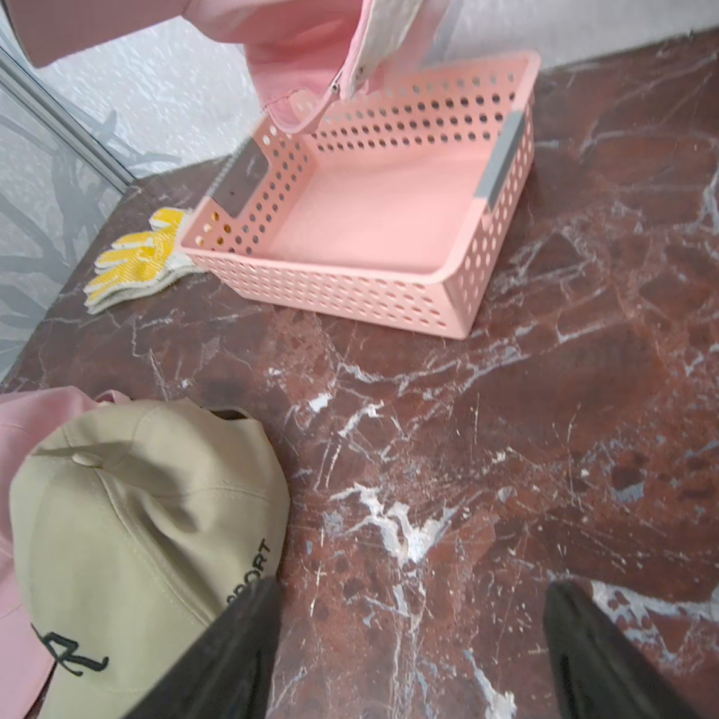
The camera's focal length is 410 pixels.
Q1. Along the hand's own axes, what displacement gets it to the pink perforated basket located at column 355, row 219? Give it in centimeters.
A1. 6.0 left / 2.4 up / 38.6 forward

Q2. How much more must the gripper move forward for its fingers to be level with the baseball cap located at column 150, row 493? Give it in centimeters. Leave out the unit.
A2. 12.9

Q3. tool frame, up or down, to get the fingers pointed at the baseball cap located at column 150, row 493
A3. down

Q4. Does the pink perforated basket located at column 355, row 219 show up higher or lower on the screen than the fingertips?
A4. higher

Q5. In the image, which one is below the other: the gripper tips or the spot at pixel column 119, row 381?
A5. the gripper tips

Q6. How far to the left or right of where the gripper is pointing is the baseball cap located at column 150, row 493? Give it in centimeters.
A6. 16.2 left

